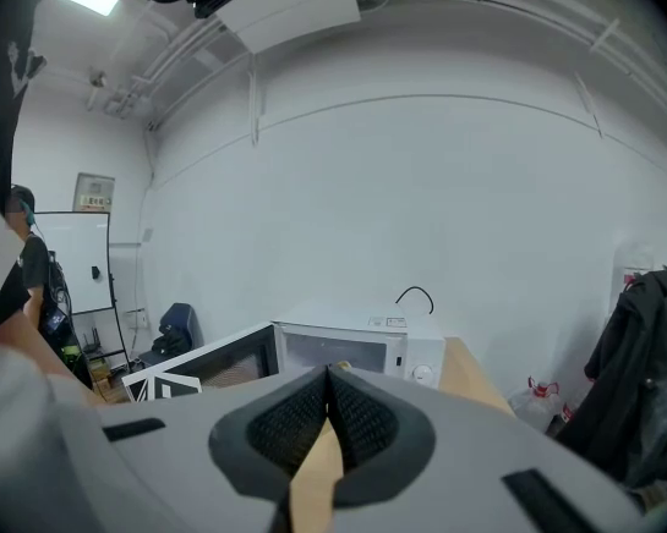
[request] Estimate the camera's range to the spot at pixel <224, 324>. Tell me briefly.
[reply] The range from the camera to the spot at pixel <224, 324> is 121.1 centimeters.
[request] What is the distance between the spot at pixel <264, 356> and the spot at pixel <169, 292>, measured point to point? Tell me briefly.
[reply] Going straight from the spot at pixel <264, 356> to the spot at pixel <169, 292> covers 171.3 centimeters.
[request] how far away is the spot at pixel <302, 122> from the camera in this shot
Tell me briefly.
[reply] In camera coordinates, the spot at pixel <302, 122> has a depth of 95.3 centimeters.
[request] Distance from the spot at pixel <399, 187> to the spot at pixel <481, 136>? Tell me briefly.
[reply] Between the spot at pixel <481, 136> and the spot at pixel <399, 187>, the distance is 55.1 centimeters.
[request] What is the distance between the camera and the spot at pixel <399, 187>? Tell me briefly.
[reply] Looking through the camera, the spot at pixel <399, 187> is about 83.7 centimeters away.
